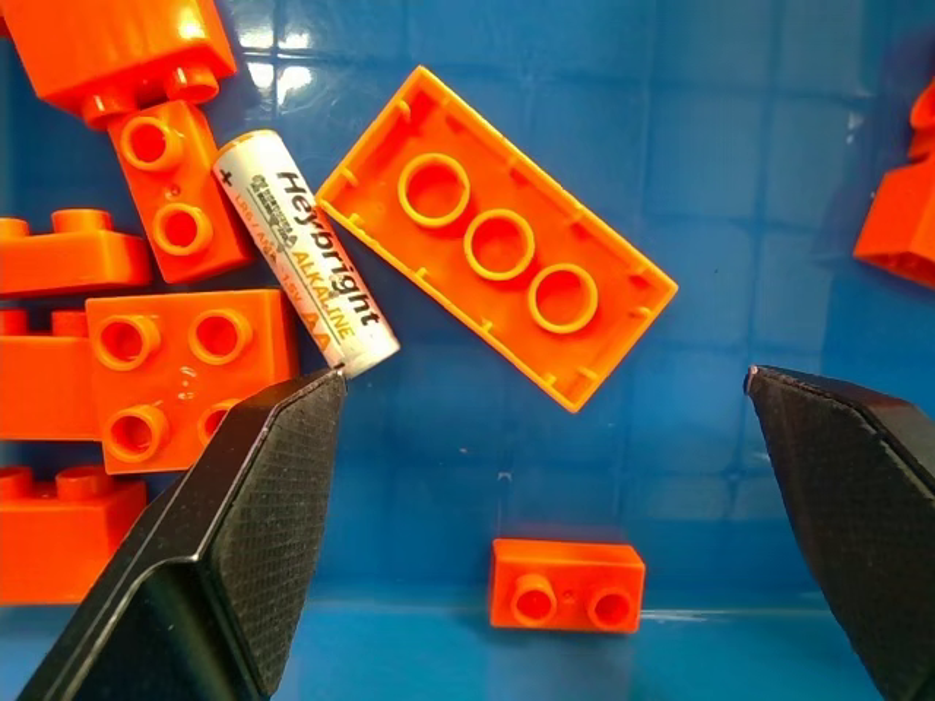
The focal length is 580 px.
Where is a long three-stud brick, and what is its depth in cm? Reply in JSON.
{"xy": [497, 256], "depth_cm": 11.5}
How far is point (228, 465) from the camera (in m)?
0.065
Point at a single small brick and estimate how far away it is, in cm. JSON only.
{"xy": [567, 581], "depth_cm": 12.2}
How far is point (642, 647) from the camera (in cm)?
12.3
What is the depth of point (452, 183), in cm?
11.4
